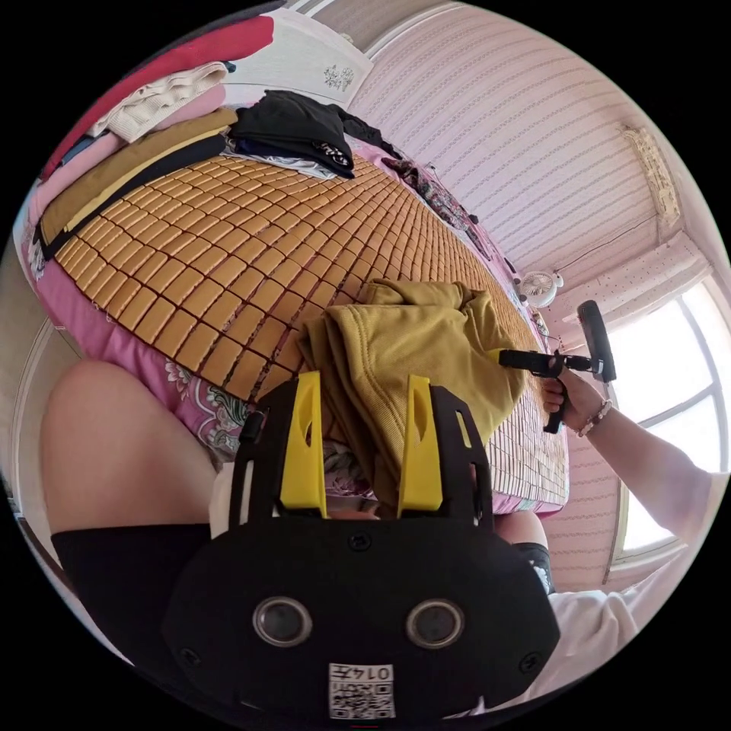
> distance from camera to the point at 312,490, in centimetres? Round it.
around 6cm
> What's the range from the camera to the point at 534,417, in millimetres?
around 480mm
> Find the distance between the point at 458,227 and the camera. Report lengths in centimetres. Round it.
around 66cm
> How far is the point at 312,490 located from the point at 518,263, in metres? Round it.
around 2.08m
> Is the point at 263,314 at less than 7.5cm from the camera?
nope
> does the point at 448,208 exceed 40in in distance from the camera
nope
